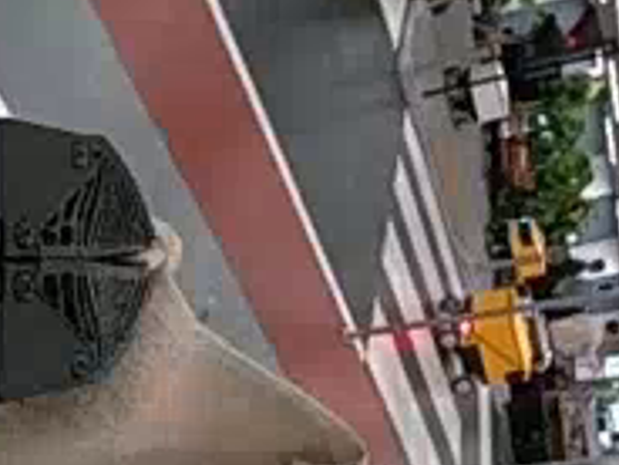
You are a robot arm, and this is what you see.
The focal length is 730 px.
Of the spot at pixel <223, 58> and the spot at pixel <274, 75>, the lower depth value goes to the spot at pixel <223, 58>.
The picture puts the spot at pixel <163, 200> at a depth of 242 centimeters.
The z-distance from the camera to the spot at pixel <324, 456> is 50 centimeters.
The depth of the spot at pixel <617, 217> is 946 centimeters.
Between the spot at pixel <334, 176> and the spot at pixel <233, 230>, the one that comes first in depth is the spot at pixel <233, 230>.
